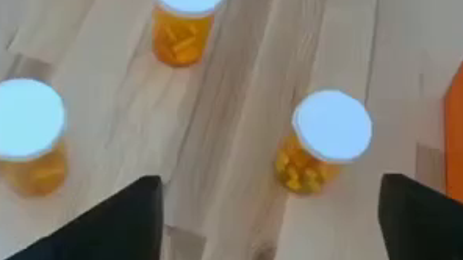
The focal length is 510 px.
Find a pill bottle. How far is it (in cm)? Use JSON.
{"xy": [329, 137], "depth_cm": 28.7}
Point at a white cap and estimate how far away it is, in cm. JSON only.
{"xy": [19, 113], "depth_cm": 25.7}
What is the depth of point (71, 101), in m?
0.339
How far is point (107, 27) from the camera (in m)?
0.375
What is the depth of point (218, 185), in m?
0.330
